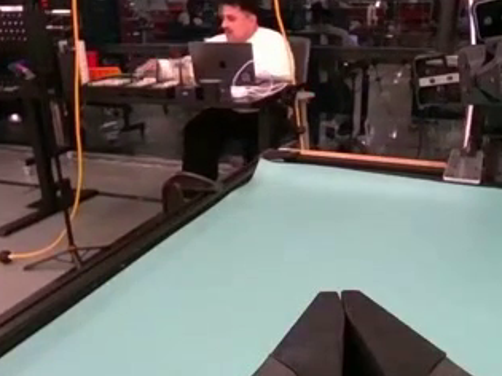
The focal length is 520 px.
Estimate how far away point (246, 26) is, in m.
2.54
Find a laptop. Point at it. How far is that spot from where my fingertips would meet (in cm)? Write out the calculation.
Where the fingertips would meet: at (336, 312), depth ≈ 11.0 cm
Laptop: at (222, 59), depth ≈ 242.4 cm
Ahead = object depth - fingertip depth = 242.4 - 11.0 = 231.4 cm
Right of the fingertips ≈ -32.1 cm
Down from the fingertips ≈ -78.5 cm
Total distance = sqrt(ahead^2 + right^2 + down^2) = sqrt(231.4^2 + (-32.1)^2 + (-78.5)^2) = 246.5 cm
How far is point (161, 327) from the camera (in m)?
0.43
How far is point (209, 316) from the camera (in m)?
0.45
